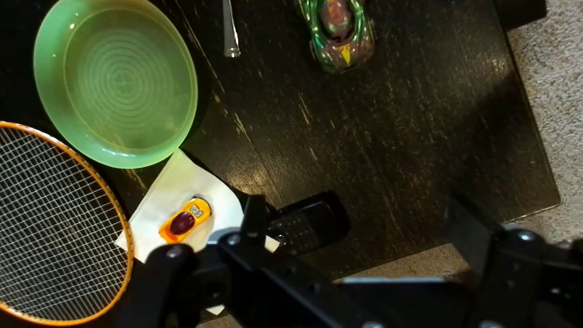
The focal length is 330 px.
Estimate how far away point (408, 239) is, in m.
0.372
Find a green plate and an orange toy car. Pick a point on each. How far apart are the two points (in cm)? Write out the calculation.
Green plate: pixel (119, 84), depth ~ 37.4 cm
Orange toy car: pixel (186, 221), depth ~ 39.8 cm
Difference across the image ~ 17.1 cm
Depth difference = 39.8 - 37.4 = 2.4 cm
Straight-line distance = sqrt(difference across the image**2 + depth difference**2) = sqrt(17.1**2 + 2.4**2) = 17.3 cm
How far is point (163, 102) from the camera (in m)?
0.373
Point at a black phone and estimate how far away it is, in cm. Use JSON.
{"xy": [314, 223], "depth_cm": 38.1}
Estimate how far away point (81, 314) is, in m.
0.485
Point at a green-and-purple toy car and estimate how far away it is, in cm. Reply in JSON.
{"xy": [337, 34], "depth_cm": 28.4}
